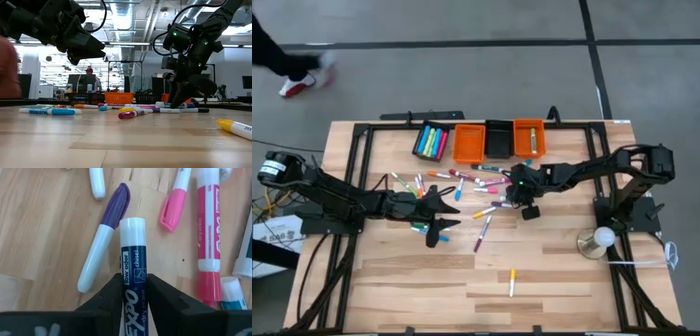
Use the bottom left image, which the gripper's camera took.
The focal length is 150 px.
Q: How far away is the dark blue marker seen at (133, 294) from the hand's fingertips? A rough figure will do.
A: Something like 2cm.
